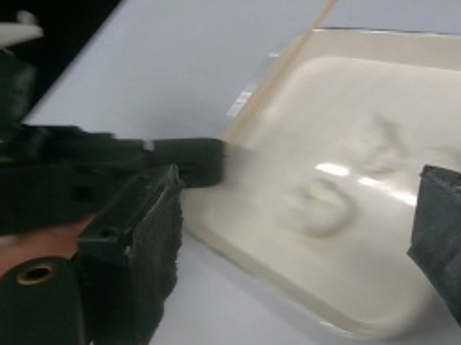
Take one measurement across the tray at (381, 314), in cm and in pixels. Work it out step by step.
Real size: about 15.1 cm
Edges: (281, 292), (434, 33)
Apparent size = sqrt((434 - 281)^2 + (292 - 33)^2) = 301 px
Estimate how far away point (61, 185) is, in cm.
16.8
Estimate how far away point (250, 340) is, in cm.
18.7
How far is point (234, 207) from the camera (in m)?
0.232
